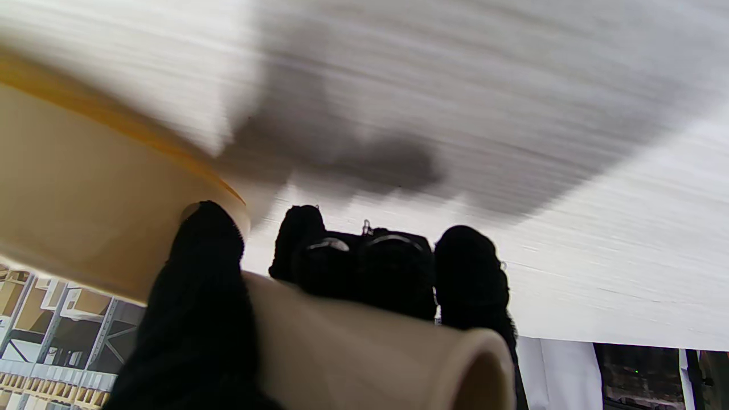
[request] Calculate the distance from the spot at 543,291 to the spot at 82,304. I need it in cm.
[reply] 95.1
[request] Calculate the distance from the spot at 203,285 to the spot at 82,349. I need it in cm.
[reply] 92.6
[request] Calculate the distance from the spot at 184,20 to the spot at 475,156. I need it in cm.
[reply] 7.7
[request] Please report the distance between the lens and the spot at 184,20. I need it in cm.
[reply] 6.4
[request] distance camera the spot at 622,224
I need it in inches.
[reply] 4.2
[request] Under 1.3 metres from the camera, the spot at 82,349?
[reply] Yes
